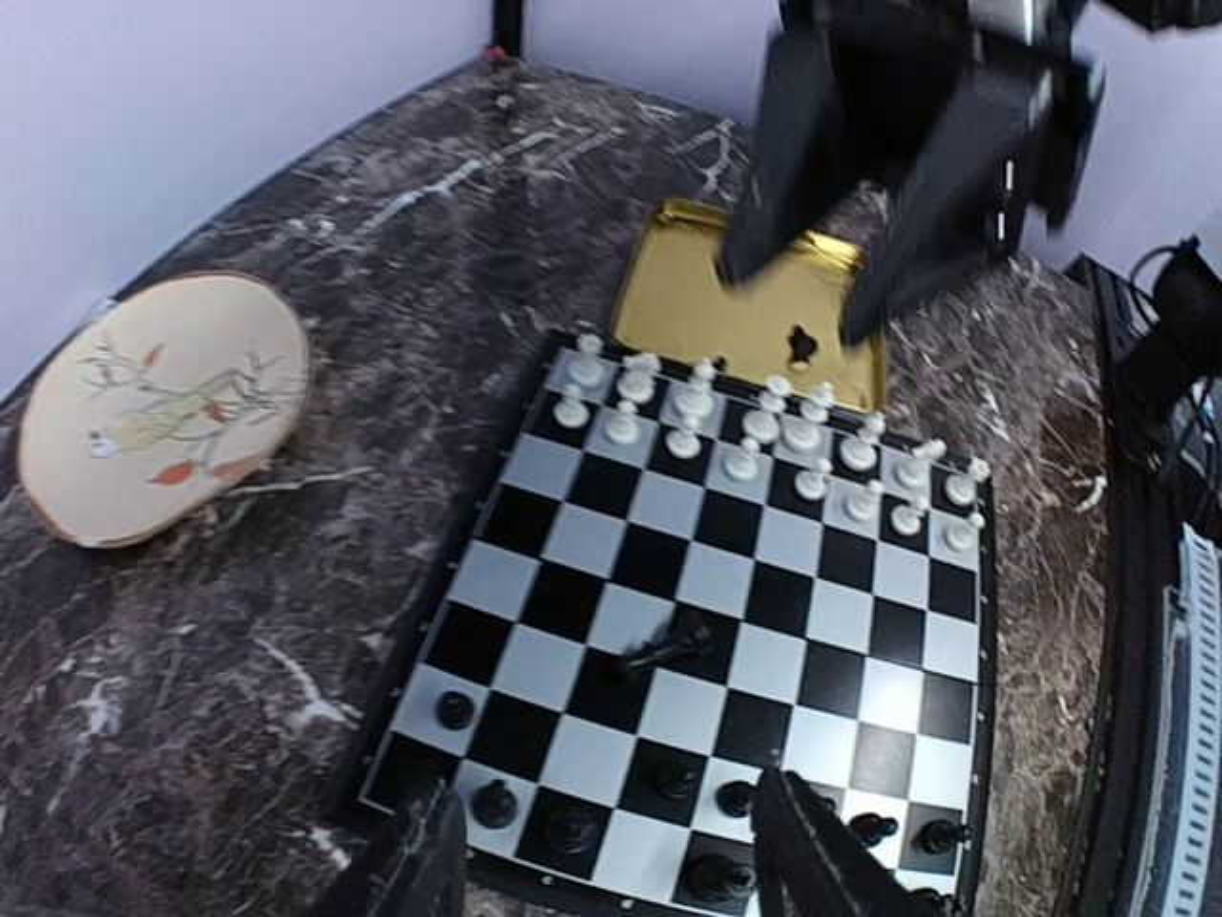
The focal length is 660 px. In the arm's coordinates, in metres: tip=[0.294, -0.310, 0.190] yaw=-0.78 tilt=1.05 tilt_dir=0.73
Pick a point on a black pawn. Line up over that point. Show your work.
Black pawn: pixel (455, 707)
Where the gripper would land: (566, 848)
Error right in the image ~ -0.045 m
Error up in the image ~ 0.054 m
Image right, in the arm's axes = (cos(yaw), sin(yaw)) = (cos(-0.78), sin(-0.78)) = (0.711, -0.703)
Image up, in the arm's axes = (-sin(yaw), cos(yaw)) = (0.703, 0.711)
Move = error right * image right + error up * image up = -0.045 * (0.711, -0.703) + 0.054 * (0.703, 0.711) = (0.006, 0.070) m
New position = tip + move = (0.294, -0.310) + (0.006, 0.070) = (0.300, -0.240) m
Distance to move = sqrt(0.006**2 + 0.070**2) = 0.070 m
Lined up to begin with (within 0.02 m)? 0.070 >= 0.02, so no
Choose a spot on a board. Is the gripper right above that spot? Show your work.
Board: pixel (846, 669)
Where the gripper would land: (566, 848)
Error right in the image ~ 0.126 m
Error up in the image ~ 0.074 m
Image right, in the arm's axes = (cos(yaw), sin(yaw)) = (cos(-0.78), sin(-0.78)) = (0.711, -0.703)
Image up, in the arm's axes = (-sin(yaw), cos(yaw)) = (0.703, 0.711)
Move = error right * image right + error up * image up = 0.126 * (0.711, -0.703) + 0.074 * (0.703, 0.711) = (0.142, -0.036) m
New position = tip + move = (0.294, -0.310) + (0.142, -0.036) = (0.436, -0.346) m
Distance to move = sqrt(0.142**2 + (-0.036)**2) = 0.146 m
Lined up (within 0.02 m)? 0.146 >= 0.02, so no
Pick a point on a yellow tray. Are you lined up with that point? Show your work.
Yellow tray: pixel (676, 314)
Where the gripper would land: (566, 848)
Error right in the image ~ 0.065 m
Error up in the image ~ 0.309 m
Image right, in the arm's axes = (cos(yaw), sin(yaw)) = (cos(-0.78), sin(-0.78)) = (0.711, -0.703)
Image up, in the arm's axes = (-sin(yaw), cos(yaw)) = (0.703, 0.711)
Move = error right * image right + error up * image up = 0.065 * (0.711, -0.703) + 0.309 * (0.703, 0.711) = (0.263, 0.174) m
New position = tip + move = (0.294, -0.310) + (0.263, 0.174) = (0.557, -0.136) m
Distance to move = sqrt(0.263**2 + 0.174**2) = 0.315 m
Lined up (within 0.02 m)? 0.315 >= 0.02, so no
